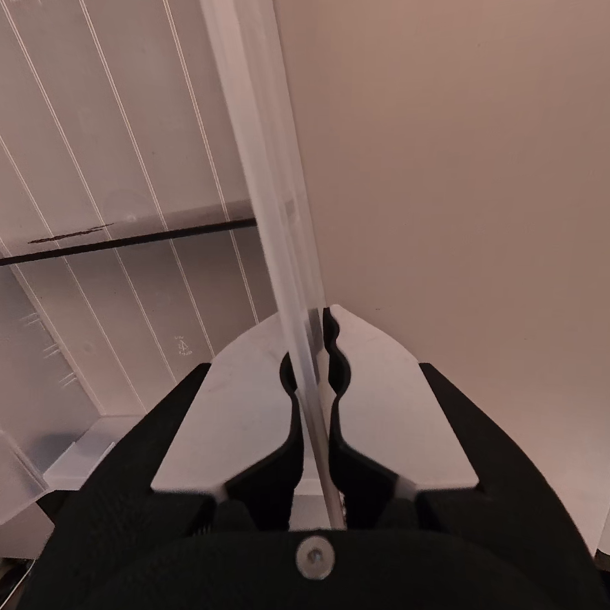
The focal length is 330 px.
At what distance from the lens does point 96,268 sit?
0.197 metres

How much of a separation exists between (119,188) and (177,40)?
0.234 feet

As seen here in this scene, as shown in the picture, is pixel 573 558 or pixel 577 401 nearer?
pixel 573 558

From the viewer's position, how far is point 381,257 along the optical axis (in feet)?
0.542

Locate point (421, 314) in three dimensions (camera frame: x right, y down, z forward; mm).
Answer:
(63, 6, 173)

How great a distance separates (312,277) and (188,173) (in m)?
0.083

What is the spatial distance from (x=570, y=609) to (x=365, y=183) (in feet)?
0.488

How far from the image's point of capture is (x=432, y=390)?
0.272 feet

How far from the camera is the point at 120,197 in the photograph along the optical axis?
17.7cm

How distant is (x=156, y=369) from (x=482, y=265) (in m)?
0.206

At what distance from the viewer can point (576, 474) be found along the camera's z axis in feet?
0.644

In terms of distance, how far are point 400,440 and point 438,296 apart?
0.374ft

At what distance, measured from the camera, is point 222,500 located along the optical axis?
6.1 cm

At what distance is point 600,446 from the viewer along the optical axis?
7.27 inches

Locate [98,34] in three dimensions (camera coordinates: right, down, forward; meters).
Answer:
(-0.084, -0.110, 0.149)

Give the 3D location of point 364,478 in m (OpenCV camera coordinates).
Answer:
(0.013, 0.036, 0.065)

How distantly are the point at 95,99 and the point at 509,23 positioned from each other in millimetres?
171

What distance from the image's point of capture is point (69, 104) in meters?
0.163

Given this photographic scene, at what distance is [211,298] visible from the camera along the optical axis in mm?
192
